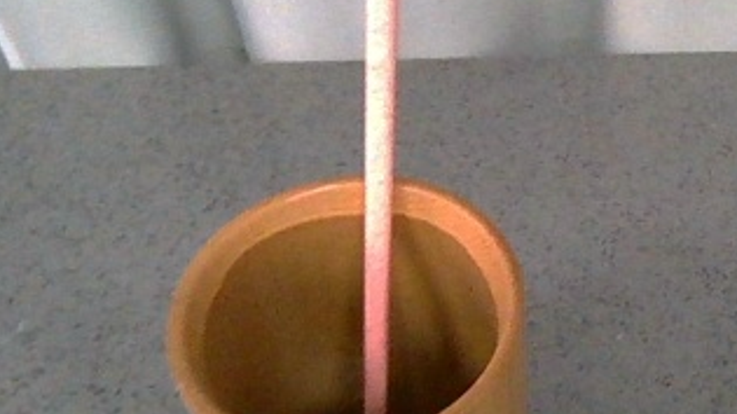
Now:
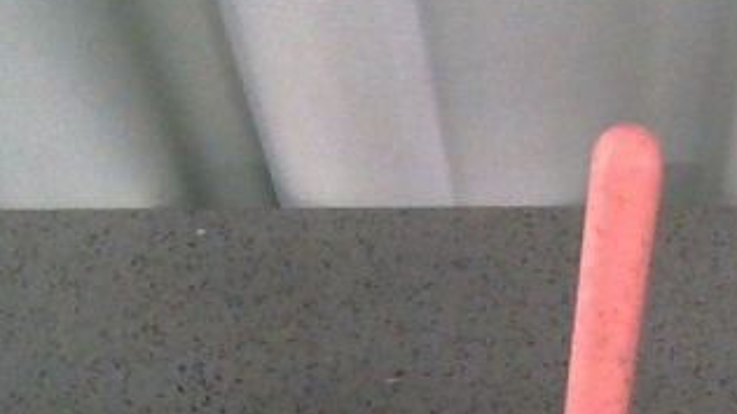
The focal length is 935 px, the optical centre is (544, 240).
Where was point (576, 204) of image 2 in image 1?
[482, 54]
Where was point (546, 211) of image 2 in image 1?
[459, 62]
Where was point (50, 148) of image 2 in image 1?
[70, 7]
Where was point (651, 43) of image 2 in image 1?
out of view
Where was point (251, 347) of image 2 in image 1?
[228, 145]
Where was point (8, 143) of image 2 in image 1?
[38, 2]
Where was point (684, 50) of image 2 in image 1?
out of view
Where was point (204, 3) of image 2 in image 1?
out of view
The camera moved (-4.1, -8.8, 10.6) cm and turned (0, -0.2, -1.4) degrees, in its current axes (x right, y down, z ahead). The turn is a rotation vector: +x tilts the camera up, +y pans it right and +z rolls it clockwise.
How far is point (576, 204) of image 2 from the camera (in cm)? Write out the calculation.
In image 1: (482, 54)
Lens distortion: small
Corrected for the turn = (482, 54) rotated by (0, 0.2, 1.4) degrees = (490, 53)
Parallax in y = 53 - 204 = -151 px
Pixels from centre = 53 - 240 = -187 px
Depth = (focal length × move down - pixels from centre × move ahead) / parallax = (935 × (-8.8) - (-187) × 10.6) / (-151) = (-8228 - (-1982.2)) / (-151) = -6245.8 / (-151) = 41.4 cm
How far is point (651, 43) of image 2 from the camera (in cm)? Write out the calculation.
In image 1: out of view, so can't triangulate
Estimated depth ≈ 36.5 cm
